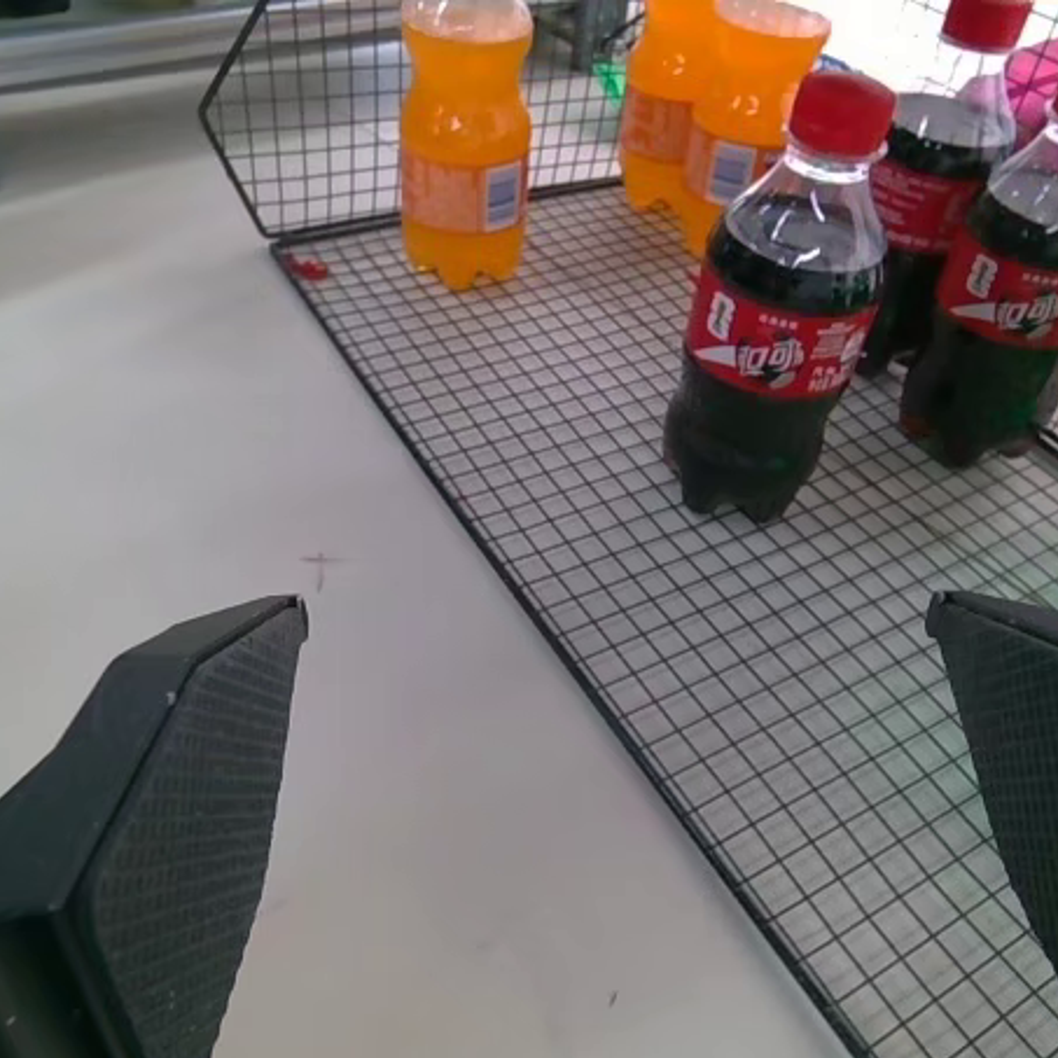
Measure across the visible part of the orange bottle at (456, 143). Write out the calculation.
Actual size ≈ 5.9 cm
Opposite edges: (402, 143), (529, 145)
Size in the image = √((529 − 402)² + (145 − 143)²) = 127 px
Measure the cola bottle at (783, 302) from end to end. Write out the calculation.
Actual size ≈ 15.2 cm
Opposite edges: (734, 503), (841, 73)
Size in the image = √((841 − 734)² + (503 − 73)²) = 443 px
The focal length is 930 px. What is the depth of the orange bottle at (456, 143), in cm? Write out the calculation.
Depth = focal length × actual size ÷ size in the image = 930 × 5.9 ÷ 127 = 43.2 cm
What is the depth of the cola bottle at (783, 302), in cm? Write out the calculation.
Depth = focal length × actual size ÷ size in the image = 930 × 15.2 ÷ 443 = 31.9 cm
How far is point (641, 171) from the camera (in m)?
0.534
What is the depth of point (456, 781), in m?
0.278
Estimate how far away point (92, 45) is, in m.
0.488
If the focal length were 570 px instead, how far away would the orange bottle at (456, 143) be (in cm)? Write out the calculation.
Depth = focal length × actual size ÷ size in the image = 570 × 5.9 ÷ 127 = 26.5 cm
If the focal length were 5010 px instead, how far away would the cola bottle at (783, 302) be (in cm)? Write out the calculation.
Depth = focal length × actual size ÷ size in the image = 5010 × 15.2 ÷ 443 = 171.9 cm
